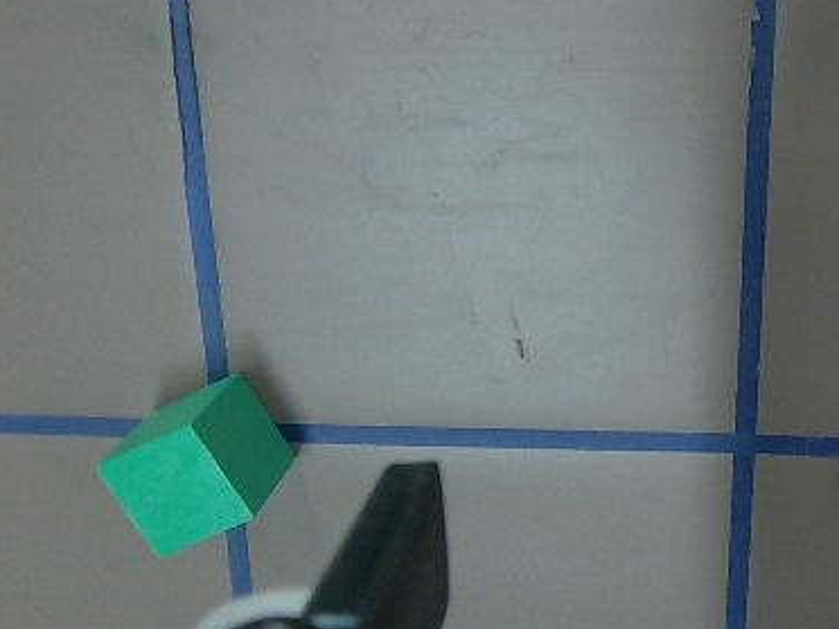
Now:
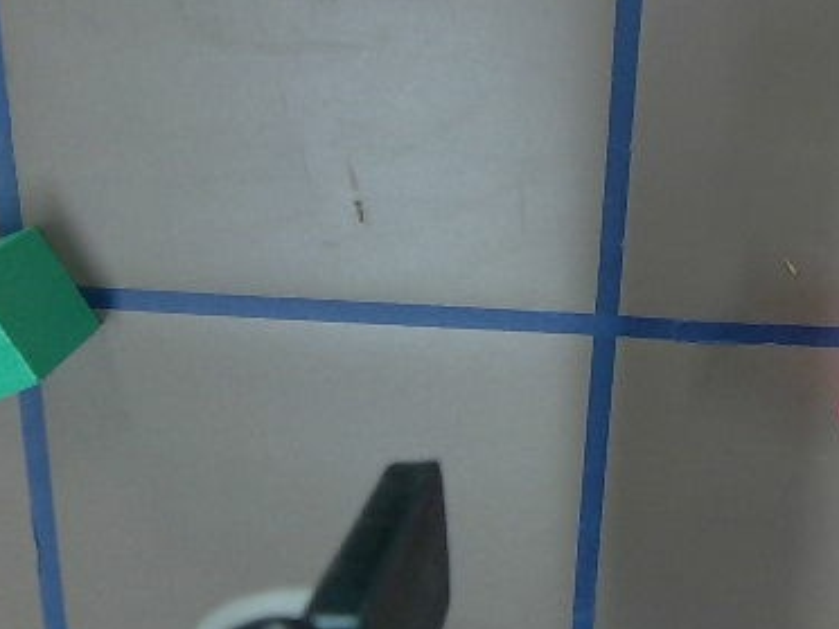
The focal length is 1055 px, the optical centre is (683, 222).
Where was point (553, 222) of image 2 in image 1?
[694, 351]
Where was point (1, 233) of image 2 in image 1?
[210, 380]
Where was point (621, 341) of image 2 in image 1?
[759, 458]
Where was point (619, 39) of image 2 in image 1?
[749, 187]
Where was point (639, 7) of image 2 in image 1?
[767, 158]
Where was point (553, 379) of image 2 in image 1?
[697, 494]
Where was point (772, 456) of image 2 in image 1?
out of view
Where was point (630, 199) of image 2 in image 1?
[764, 329]
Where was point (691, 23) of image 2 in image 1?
[815, 170]
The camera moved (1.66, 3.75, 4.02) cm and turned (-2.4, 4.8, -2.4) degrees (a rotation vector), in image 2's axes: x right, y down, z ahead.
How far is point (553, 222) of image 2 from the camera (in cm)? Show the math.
In image 1: (694, 351)
Lens distortion: small
Without the rotation = (694, 351) rotated by (2.4, -4.8, 2.4) degrees = (601, 305)
Shift in y = 305 − 222 = 83 px
Pixels from centre = 305 − 222 = 83 px
Depth = (focal length × move down − pixels from centre × move ahead) ÷ shift = (1055 × 3.75 − 83 × 4.02) ÷ 83 = (3956.25 − 333.66) ÷ 83 = 3622.59 ÷ 83 = 43.6 cm
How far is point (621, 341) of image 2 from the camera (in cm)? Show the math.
In image 1: (759, 458)
Lens distortion: small
Without the rotation = (759, 458) rotated by (2.4, -4.8, 2.4) degrees = (661, 413)
Shift in y = 413 − 341 = 72 px
Pixels from centre = 413 − 222 = 191 px
Depth = (focal length × move down − pixels from centre × move ahead) ÷ shift = (1055 × 3.75 − 191 × 4.02) ÷ 72 = (3956.25 − 767.82) ÷ 72 = 3188.43 ÷ 72 = 44.3 cm
